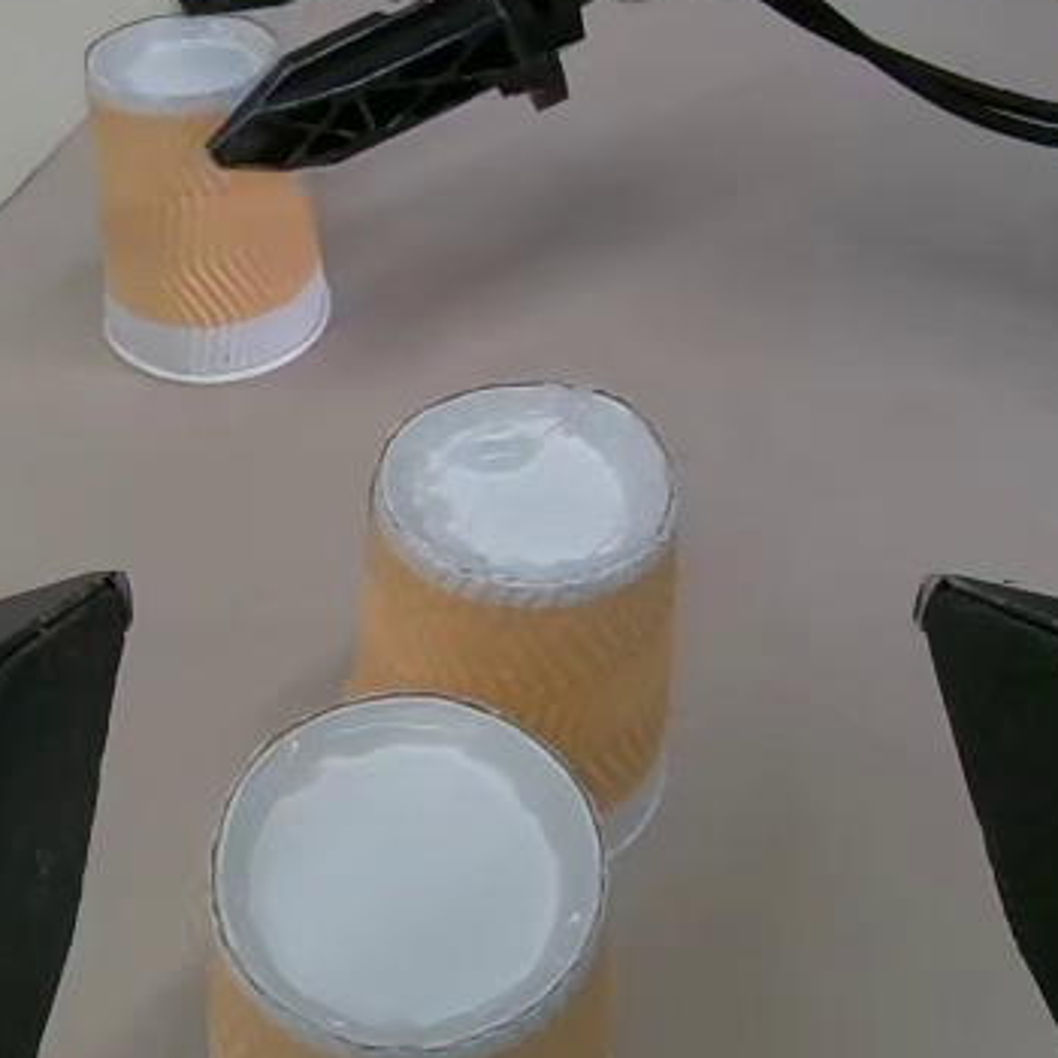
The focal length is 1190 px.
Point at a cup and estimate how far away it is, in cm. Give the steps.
Location: (213, 261)
Edge pixels: (196, 20), (221, 379)
Apparent size = sqrt((221 - 196)**2 + (379 - 20)**2) = 360 px
Actual size ~ 10.0 cm
Depth = focal length * actual size / apparent size = 1190 * 10.0 / 360 = 33.1 cm
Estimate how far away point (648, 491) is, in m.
0.204
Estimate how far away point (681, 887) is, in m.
0.243
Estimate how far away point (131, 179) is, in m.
0.323
